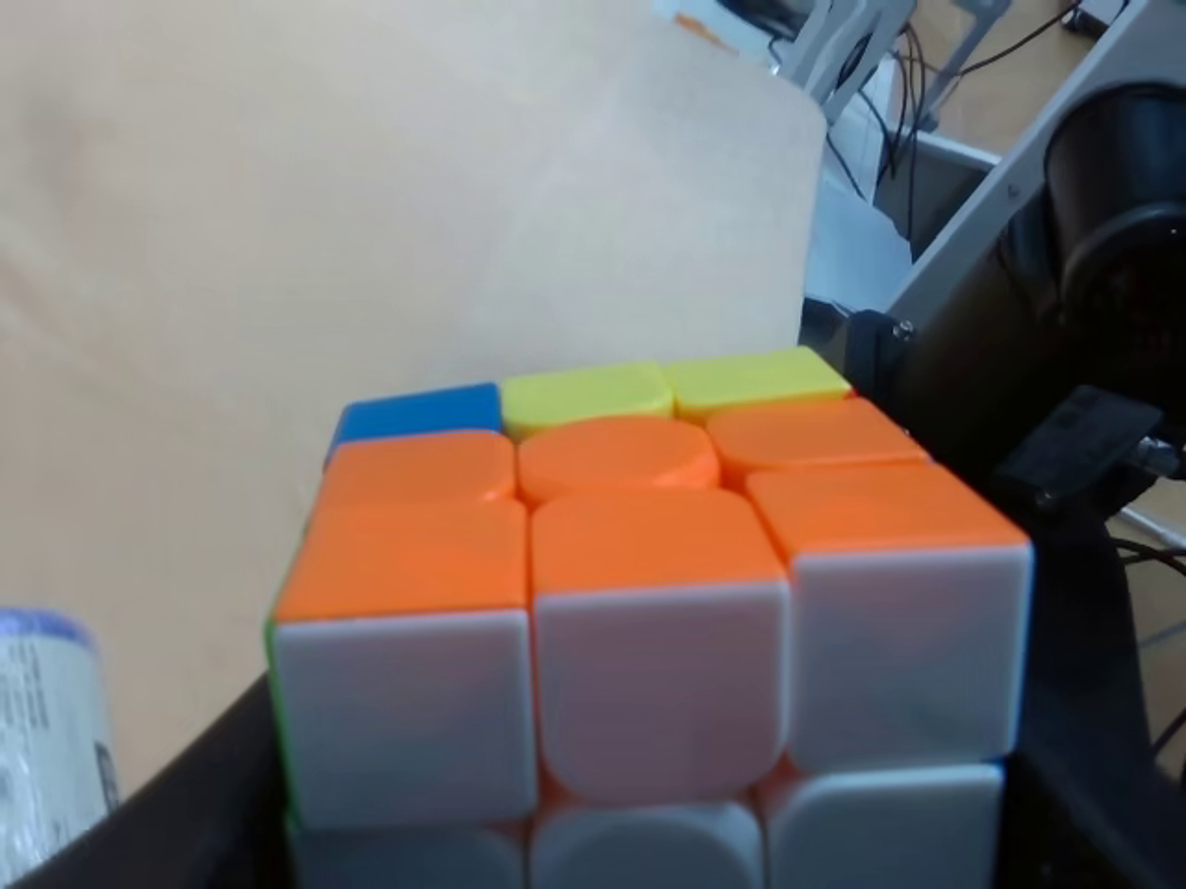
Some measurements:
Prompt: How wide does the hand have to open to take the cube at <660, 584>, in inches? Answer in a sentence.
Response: The true width of the cube at <660, 584> is 0.7 in.

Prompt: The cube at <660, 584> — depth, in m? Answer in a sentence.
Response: The cube at <660, 584> sits 0.076 m from the camera.

